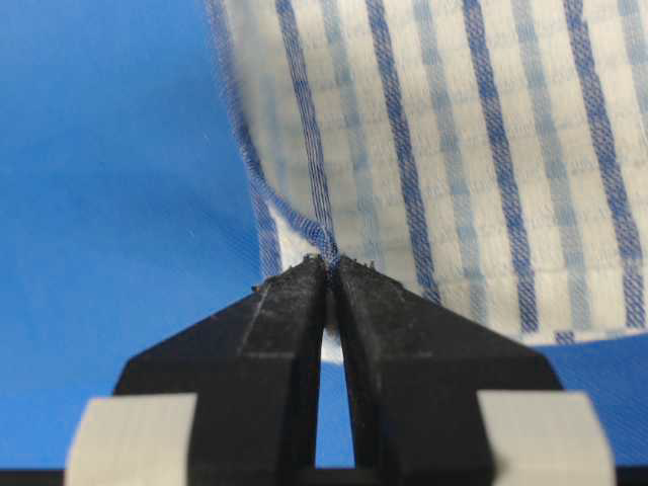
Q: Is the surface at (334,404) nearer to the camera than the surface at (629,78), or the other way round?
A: the surface at (629,78)
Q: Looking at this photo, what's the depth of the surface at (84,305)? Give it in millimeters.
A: 240 millimetres
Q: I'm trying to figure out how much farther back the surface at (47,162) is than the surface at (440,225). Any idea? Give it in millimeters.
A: 47 millimetres
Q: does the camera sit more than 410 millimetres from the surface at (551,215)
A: no
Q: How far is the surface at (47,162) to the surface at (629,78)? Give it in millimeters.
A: 197 millimetres
